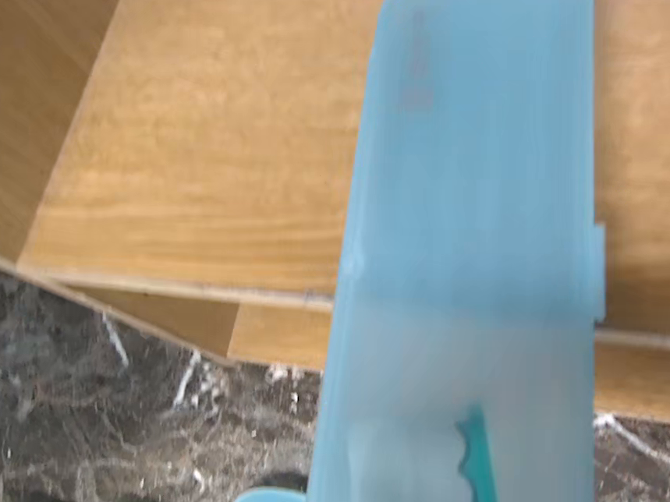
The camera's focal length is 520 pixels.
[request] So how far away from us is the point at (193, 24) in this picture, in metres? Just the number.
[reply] 0.247
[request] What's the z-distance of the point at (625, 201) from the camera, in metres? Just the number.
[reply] 0.148
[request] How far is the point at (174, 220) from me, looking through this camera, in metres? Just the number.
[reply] 0.214
